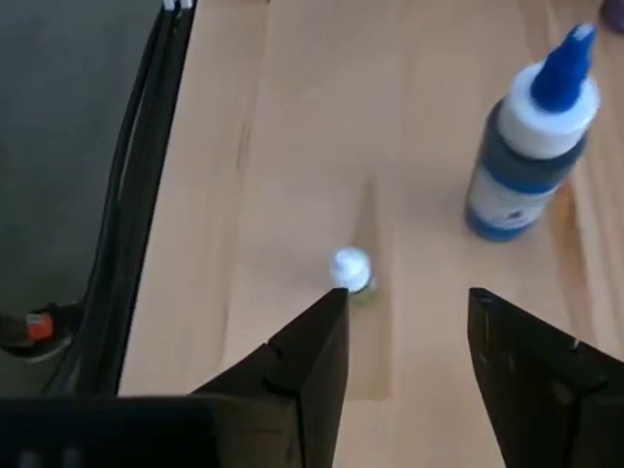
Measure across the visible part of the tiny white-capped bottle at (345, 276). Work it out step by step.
Actual size: about 1.8 cm
Edge pixels: (331, 280), (370, 271)
Size in the image = sqrt((370 - 331)^2 + (280 - 271)^2) = 40 px
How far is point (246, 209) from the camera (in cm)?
23.6
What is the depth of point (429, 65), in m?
0.258
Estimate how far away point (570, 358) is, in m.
0.068
